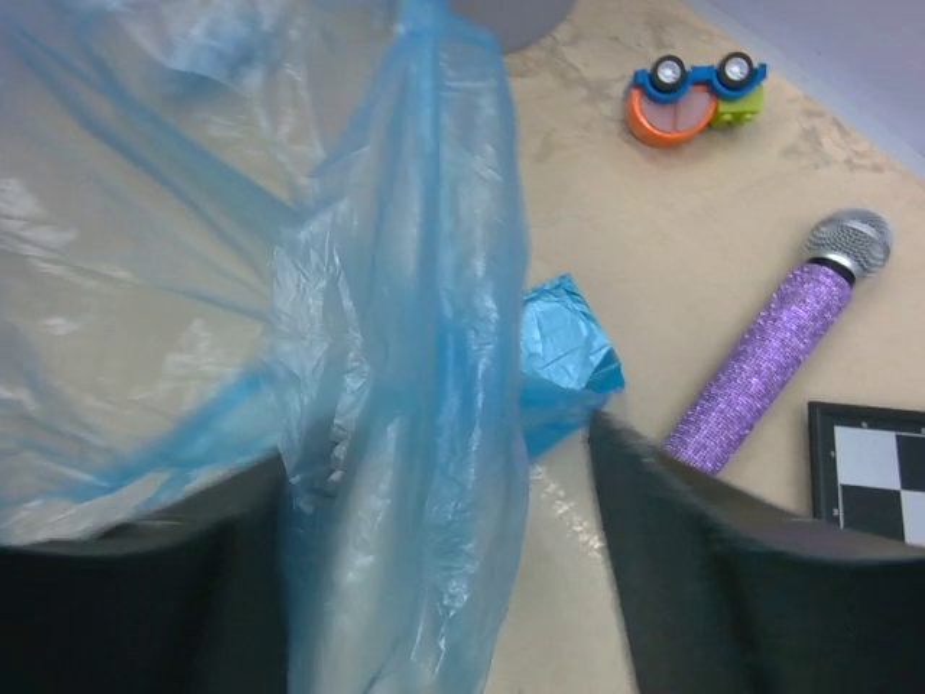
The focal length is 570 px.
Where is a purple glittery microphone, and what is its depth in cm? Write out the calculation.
Location: (849, 245)
Endpoints: (756, 320), (804, 358)
Size in pixels = √((804 - 756)² + (358 - 320)²) = 61 px
Actual size ≈ 3.8 cm
Depth = focal length · actual size / size in pixels = 570 · 3.8 / 61 = 35.5 cm
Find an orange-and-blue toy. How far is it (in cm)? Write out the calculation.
Location: (675, 101)
Endpoints: (624, 103), (761, 97)
Size in pixels = √((761 - 624)² + (103 - 97)²) = 137 px
Actual size ≈ 9.8 cm
Depth = focal length · actual size / size in pixels = 570 · 9.8 / 137 = 40.8 cm
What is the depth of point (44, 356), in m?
0.428
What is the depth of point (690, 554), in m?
0.081
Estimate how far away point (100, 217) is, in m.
0.445
